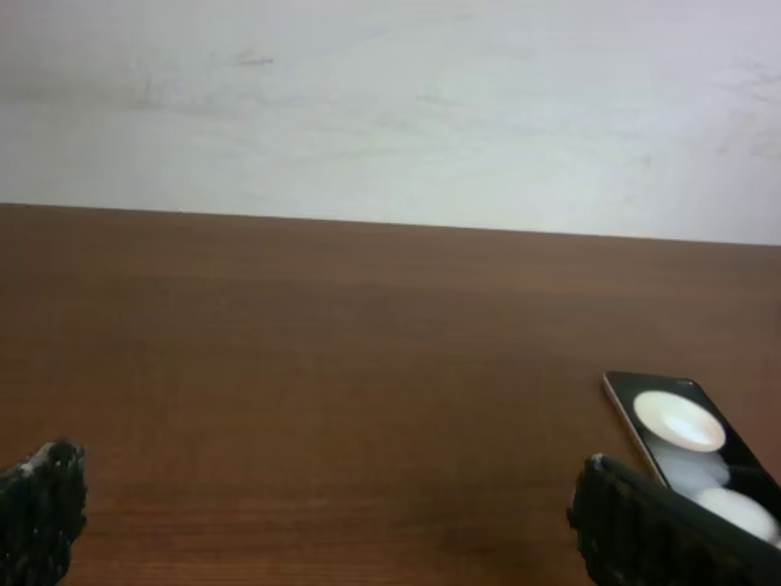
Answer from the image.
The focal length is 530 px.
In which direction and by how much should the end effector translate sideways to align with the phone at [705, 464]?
23.0cm to the right
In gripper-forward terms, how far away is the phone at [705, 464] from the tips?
17.7cm
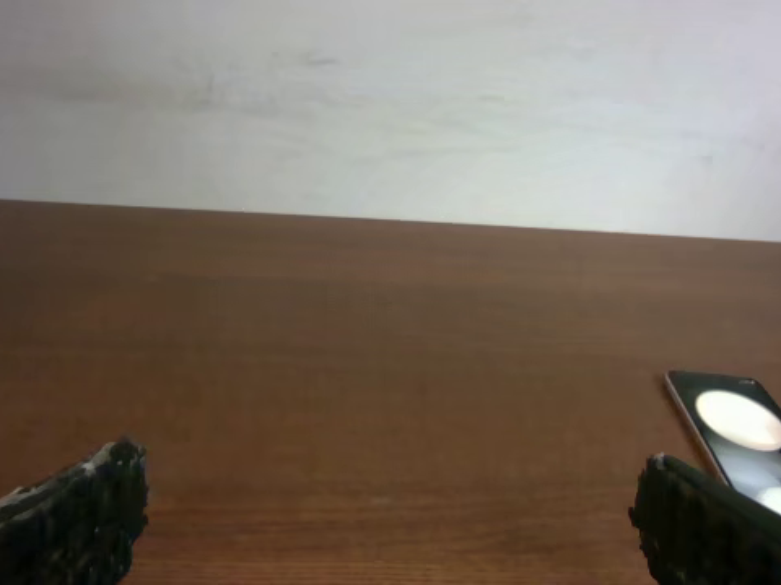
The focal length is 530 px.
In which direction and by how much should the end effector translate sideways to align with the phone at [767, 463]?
22.9cm to the right
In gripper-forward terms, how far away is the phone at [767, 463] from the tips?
17.7cm
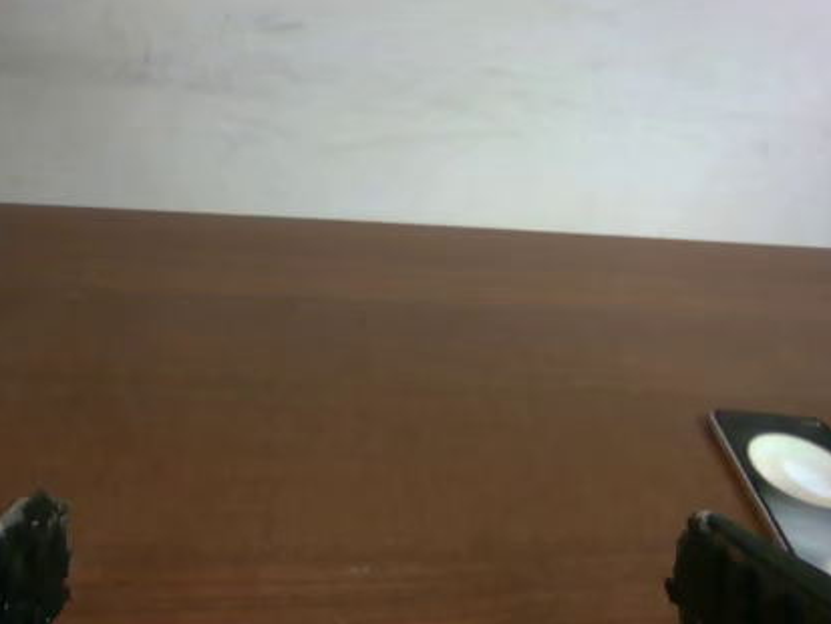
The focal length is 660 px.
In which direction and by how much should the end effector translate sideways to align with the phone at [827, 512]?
23.0cm to the right
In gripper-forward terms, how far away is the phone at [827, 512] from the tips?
18.5cm
